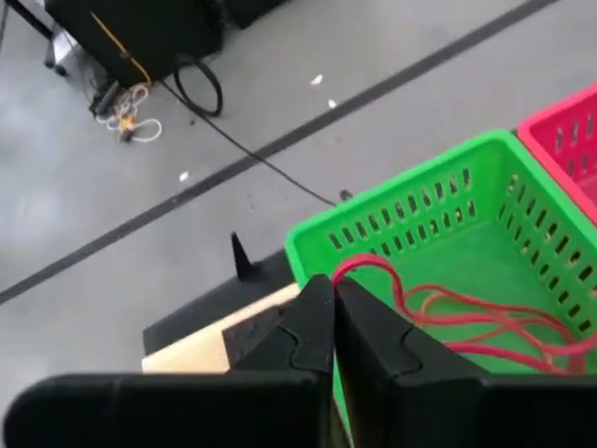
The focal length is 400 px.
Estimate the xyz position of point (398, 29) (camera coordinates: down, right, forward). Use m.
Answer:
(-0.831, 0.428, 1.720)

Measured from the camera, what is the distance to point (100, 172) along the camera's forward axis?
208.6 cm

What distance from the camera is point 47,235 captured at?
79.02 inches

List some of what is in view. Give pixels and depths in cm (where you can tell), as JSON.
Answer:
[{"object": "green basket", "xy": [442, 213], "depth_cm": 20.8}, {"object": "red rubber band", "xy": [394, 285]}]

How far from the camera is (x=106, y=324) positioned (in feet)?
5.177

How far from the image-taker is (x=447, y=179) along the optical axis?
0.191m

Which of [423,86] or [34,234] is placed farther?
[34,234]

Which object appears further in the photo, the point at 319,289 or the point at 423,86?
the point at 423,86

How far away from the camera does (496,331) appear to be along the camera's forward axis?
188 mm

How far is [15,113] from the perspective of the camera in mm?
2799

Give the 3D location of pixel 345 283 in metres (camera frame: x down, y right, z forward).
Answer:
(0.014, 0.011, 0.098)

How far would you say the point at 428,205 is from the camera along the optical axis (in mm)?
203

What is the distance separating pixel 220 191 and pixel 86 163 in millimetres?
980

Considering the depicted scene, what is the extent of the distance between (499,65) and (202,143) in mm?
1261

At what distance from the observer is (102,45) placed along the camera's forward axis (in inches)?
74.35

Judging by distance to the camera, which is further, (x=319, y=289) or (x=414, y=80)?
(x=414, y=80)

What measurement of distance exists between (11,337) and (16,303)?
17.0 cm

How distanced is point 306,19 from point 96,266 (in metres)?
1.538
